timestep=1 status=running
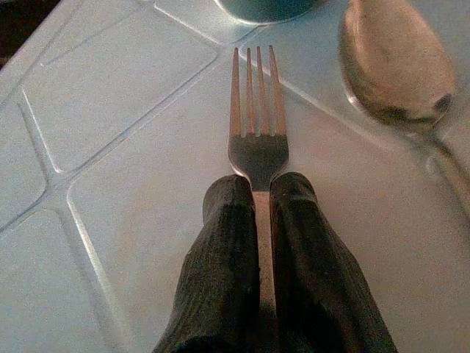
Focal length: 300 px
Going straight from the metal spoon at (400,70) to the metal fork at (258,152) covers 62mm.
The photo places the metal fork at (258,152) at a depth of 118mm.
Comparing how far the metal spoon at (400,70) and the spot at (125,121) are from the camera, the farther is the spot at (125,121).
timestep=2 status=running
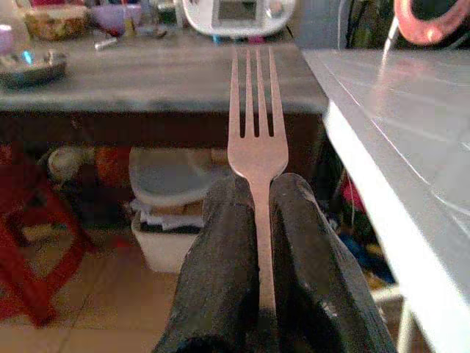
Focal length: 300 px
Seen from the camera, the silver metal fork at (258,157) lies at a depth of 111mm.
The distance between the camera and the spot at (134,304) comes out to 879mm.
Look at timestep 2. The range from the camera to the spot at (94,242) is 1038mm.
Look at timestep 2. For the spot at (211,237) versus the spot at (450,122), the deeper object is the spot at (450,122).
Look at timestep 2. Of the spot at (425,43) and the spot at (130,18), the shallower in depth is the spot at (425,43).
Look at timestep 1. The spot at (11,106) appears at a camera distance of 173mm.
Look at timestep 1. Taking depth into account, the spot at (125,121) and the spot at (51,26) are 154mm apart.
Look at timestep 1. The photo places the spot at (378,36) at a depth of 117mm.
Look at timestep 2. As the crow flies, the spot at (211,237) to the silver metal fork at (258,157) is 50mm.
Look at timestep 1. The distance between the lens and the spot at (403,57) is 114mm.
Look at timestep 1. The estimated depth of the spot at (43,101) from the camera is 168mm.
